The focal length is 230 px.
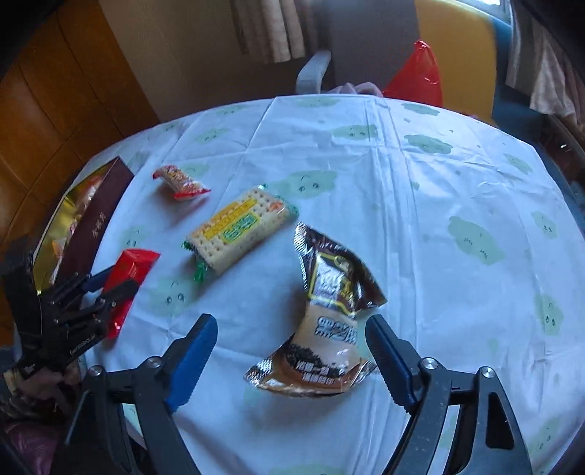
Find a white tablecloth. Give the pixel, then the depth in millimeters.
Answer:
(420, 219), 184 millimeters

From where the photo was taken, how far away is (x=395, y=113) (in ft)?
0.91

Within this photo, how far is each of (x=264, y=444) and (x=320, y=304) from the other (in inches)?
4.37

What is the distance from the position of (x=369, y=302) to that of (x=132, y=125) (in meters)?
1.95

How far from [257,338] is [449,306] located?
152 mm

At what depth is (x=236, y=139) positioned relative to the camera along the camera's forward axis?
1.009 feet

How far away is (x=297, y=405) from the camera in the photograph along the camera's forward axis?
0.421 ft

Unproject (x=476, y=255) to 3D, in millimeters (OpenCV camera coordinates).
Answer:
(171, 1, 155)

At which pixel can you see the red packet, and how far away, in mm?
(132, 266), 198 mm

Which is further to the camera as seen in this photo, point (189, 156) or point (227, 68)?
point (227, 68)

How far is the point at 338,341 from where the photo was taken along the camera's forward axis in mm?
119

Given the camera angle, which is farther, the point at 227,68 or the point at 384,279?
the point at 227,68

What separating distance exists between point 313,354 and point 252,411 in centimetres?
7.1

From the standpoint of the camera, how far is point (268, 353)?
0.15 metres

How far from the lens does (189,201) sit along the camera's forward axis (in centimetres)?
25.5

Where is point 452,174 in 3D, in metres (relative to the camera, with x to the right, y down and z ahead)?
(0.191, -0.095, 0.203)

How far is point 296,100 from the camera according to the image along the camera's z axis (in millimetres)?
341

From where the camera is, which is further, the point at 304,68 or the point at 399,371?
the point at 304,68

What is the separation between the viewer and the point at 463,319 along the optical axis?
133 millimetres
